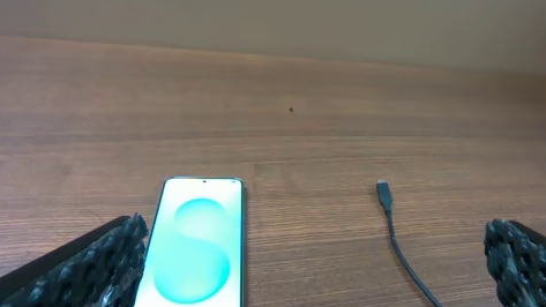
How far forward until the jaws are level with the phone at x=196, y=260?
The phone at x=196, y=260 is 12.1 centimeters ahead.
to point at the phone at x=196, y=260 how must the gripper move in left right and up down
Just 9.0 centimeters to the left and 14.6 centimeters down.
